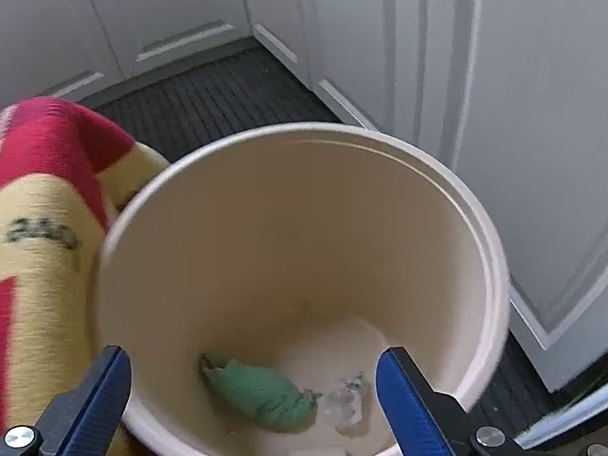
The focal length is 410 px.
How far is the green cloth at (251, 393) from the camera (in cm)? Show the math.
Physical span: about 5.2 cm
Edge pixels: (241, 412), (267, 367)
Span in the image = sqrt((267 - 241)^2 + (412 - 367)^2) = 52 px
Depth = focal length * physical span / span in the image = 410 * 5.2 / 52 = 41.0 cm
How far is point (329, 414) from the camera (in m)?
0.378
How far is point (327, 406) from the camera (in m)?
0.384
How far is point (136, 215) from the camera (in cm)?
29.7
